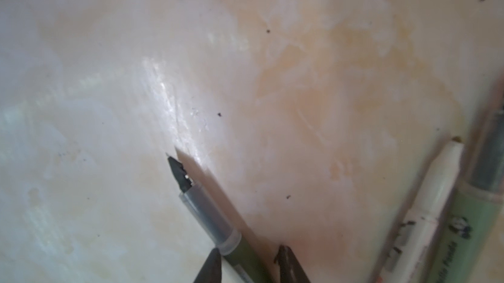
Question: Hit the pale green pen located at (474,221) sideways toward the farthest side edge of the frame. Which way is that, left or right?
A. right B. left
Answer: B

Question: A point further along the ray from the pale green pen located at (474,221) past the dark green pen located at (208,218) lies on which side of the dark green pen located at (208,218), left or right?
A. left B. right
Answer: A

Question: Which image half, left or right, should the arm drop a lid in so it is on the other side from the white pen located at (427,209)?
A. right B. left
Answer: B

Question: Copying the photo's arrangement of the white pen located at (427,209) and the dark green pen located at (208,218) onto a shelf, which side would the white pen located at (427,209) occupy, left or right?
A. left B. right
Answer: B

